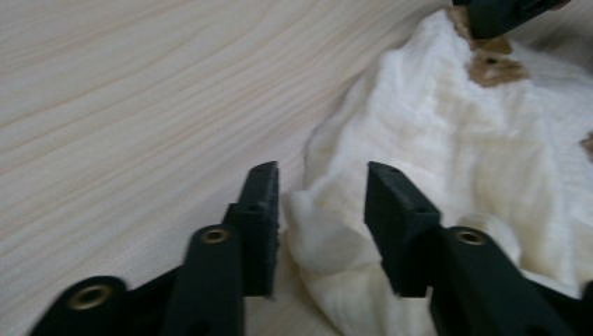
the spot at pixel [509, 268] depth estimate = 2 inches
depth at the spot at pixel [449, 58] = 6 inches
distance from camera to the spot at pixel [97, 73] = 6 inches
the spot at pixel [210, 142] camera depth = 6 inches
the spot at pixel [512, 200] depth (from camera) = 5 inches
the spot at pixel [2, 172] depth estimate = 5 inches
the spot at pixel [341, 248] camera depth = 4 inches
